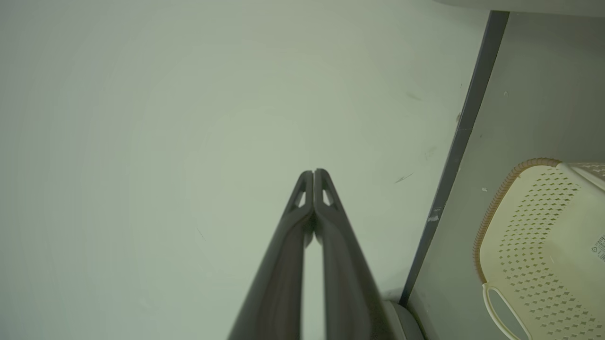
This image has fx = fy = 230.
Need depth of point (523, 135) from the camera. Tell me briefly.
Around 17.8 inches.

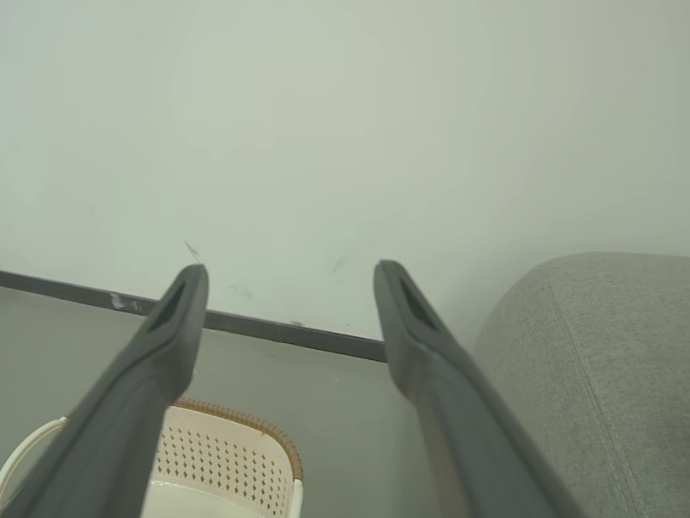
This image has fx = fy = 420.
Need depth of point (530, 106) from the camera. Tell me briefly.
Around 19.5 inches.

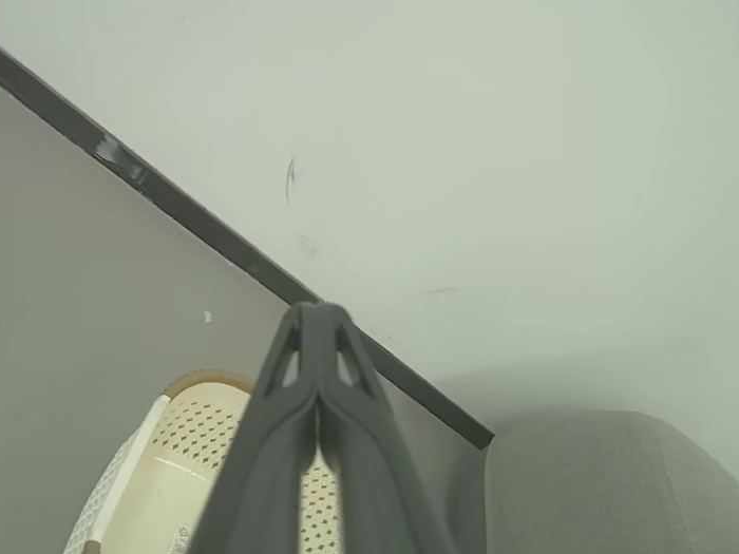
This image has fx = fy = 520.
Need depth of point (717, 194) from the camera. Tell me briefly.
Around 22.3 inches.

